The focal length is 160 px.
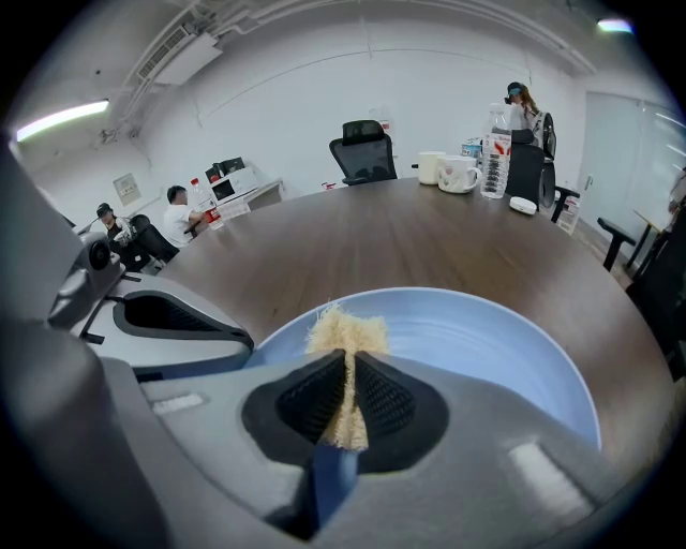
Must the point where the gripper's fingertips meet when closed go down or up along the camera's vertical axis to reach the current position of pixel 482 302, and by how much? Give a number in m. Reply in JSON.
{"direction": "up", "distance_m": 0.029}

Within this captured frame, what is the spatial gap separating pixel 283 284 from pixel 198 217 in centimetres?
219.4

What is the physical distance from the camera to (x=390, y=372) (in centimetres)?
7.4

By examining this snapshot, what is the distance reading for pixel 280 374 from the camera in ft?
0.217

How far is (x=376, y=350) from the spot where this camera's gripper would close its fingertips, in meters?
0.033

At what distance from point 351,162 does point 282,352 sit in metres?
1.422

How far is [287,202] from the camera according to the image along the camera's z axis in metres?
0.586

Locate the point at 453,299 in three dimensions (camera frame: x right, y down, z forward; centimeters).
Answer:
(8.1, 2.2, 11.0)

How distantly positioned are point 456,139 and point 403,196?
2.557 m

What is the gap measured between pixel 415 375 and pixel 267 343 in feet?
0.340

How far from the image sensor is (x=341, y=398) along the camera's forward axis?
103mm

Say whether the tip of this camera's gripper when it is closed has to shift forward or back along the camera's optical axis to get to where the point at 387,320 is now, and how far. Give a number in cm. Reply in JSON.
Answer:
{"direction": "forward", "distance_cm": 2.3}

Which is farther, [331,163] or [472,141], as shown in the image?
[331,163]

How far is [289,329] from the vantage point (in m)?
0.118

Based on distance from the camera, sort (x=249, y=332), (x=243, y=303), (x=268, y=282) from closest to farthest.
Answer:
(x=249, y=332)
(x=243, y=303)
(x=268, y=282)

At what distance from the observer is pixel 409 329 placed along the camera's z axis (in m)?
0.122

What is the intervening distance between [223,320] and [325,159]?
8.342ft

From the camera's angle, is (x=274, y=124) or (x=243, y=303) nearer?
(x=243, y=303)

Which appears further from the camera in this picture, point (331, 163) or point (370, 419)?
point (331, 163)

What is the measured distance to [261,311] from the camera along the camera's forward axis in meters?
0.185

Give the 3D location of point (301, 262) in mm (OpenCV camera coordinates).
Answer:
(-71, -13, 249)

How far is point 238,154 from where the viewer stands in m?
1.969

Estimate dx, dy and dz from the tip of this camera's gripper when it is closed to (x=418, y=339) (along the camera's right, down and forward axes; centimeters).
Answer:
(6.3, 0.1, 1.0)

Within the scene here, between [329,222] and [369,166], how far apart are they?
1.194m

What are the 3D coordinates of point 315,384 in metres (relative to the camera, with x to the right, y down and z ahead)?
(-0.016, 0.059, 0.073)

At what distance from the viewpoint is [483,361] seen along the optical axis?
0.089 m

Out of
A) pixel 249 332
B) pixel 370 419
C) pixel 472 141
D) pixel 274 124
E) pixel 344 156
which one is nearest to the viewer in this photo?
pixel 370 419
